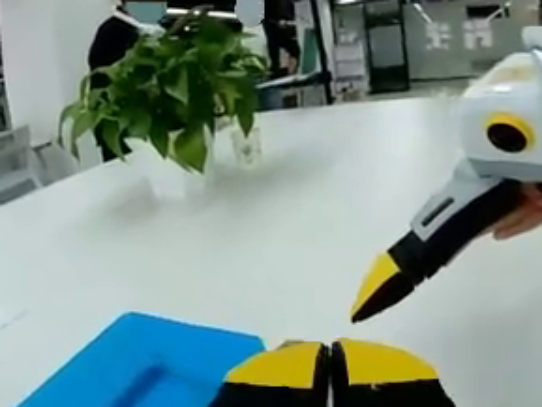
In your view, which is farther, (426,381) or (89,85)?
(89,85)

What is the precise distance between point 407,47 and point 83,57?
4199 mm

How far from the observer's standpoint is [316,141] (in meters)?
1.05

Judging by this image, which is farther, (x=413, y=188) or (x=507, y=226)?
(x=413, y=188)

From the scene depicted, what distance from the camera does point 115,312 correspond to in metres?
0.39

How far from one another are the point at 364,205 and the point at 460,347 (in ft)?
1.06

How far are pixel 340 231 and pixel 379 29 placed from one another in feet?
17.38

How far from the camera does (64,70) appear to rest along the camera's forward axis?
2.72 meters

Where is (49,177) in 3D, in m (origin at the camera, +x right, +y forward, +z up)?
(-1.720, 2.714, 0.158)

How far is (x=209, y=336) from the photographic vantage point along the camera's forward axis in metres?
0.25

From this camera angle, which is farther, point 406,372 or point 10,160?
point 10,160

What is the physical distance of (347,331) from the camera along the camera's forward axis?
308mm

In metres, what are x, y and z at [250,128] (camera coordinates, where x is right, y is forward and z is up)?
(-0.040, 0.738, 0.141)

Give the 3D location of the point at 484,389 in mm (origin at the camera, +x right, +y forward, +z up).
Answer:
(134, 211, -126)

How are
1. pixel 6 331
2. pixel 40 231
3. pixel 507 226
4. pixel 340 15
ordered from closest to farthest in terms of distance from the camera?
pixel 507 226 → pixel 6 331 → pixel 40 231 → pixel 340 15

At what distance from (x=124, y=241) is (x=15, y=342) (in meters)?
0.26

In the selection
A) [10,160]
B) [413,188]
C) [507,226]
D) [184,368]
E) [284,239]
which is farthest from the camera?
[10,160]

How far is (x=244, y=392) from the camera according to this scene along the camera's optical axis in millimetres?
83

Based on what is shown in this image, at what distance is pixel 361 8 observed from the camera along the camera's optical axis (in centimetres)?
497.6

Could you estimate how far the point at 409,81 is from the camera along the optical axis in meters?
5.02

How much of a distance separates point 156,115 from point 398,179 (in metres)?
0.42

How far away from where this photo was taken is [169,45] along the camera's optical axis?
0.67 m

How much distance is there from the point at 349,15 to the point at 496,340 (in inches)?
221.28
